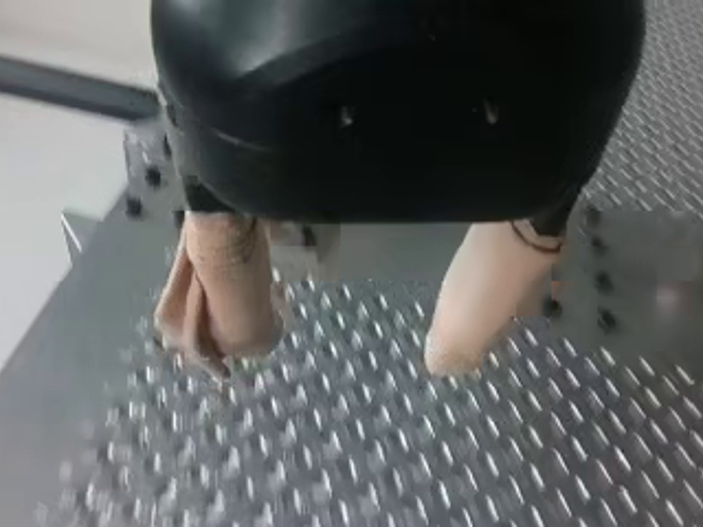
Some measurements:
How far away from the viewer does the point at (x=328, y=258) sit? I need it in cm. Digits only.
38.0
how much further back is the point at (x=73, y=141) compared to the point at (x=644, y=330)
I need it in cm. Digits only.
6.7
Which is farther from the spot the photo was taken from, the point at (x=16, y=424) or the point at (x=664, y=411)?
point at (x=664, y=411)
